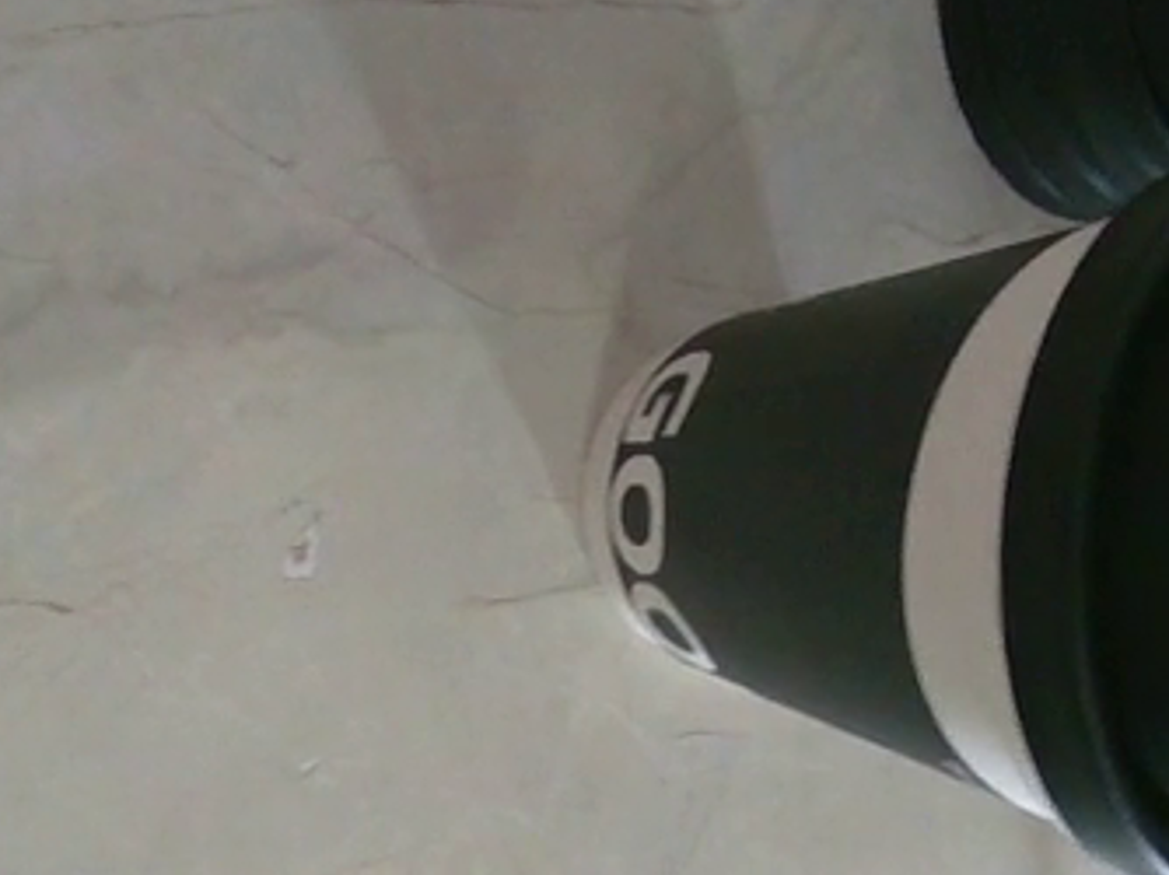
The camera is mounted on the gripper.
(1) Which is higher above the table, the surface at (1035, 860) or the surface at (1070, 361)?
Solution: The surface at (1070, 361) is higher.
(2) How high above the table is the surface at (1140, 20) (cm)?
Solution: Its height is 4.5 cm.
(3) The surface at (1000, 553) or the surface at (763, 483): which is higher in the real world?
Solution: It's the surface at (1000, 553).
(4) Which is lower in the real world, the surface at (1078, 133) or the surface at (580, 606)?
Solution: The surface at (580, 606) is lower.
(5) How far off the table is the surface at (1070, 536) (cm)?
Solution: Its height is 11.6 cm.
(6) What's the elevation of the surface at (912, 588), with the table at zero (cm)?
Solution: It's 9.3 cm up.
